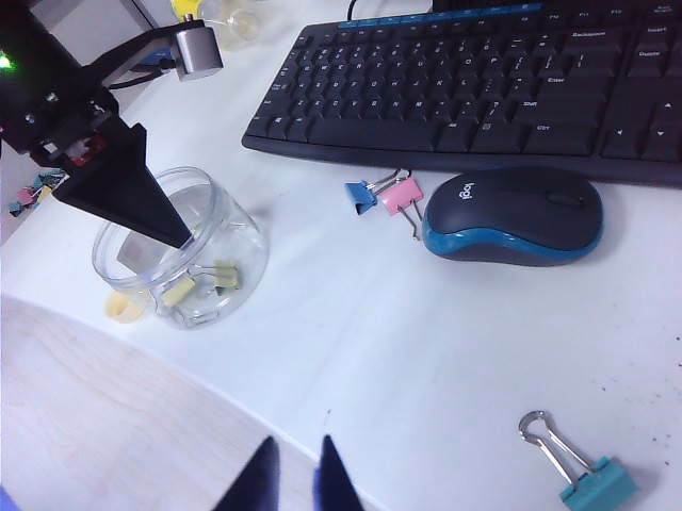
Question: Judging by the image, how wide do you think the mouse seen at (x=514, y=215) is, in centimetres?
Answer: My estimate is 5.4 cm.

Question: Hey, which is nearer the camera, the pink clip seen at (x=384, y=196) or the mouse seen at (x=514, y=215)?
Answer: The mouse.

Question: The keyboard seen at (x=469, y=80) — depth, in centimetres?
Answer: Its depth is about 34.2 cm.

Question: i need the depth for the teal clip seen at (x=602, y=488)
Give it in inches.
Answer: Somewhere near 7.5 in.

